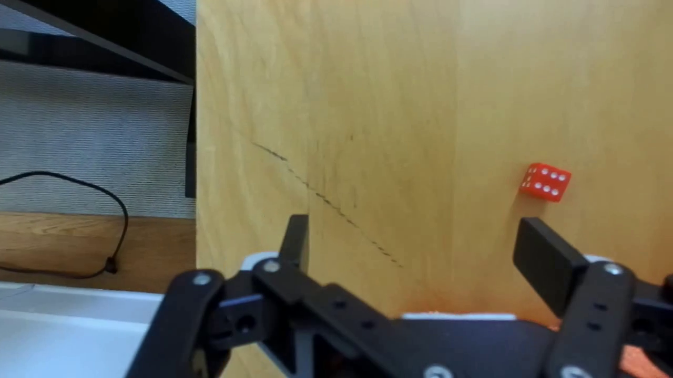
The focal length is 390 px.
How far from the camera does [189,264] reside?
107.2cm

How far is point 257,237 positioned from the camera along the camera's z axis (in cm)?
21.9

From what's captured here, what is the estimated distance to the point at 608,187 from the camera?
0.622 ft

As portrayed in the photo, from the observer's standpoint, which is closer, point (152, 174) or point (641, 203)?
point (641, 203)

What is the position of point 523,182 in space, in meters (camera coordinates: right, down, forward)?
(0.092, -0.004, 0.193)

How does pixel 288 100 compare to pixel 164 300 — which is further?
pixel 288 100

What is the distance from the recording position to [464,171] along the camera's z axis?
0.200m

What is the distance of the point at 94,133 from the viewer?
107.9cm

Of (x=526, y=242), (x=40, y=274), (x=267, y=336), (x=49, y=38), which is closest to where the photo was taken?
(x=267, y=336)

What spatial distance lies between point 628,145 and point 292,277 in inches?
7.02

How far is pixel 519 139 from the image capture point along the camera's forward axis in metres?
0.195

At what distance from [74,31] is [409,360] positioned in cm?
62.5

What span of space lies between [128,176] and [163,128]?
0.565 ft

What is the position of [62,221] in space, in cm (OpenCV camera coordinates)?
(-79.5, 9.0, 110.9)

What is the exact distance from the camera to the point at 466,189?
20.0 cm

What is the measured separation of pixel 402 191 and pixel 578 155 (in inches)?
3.45

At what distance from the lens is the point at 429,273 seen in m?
0.205

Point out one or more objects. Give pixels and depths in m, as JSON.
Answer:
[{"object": "red dice", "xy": [545, 182], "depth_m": 0.183}]
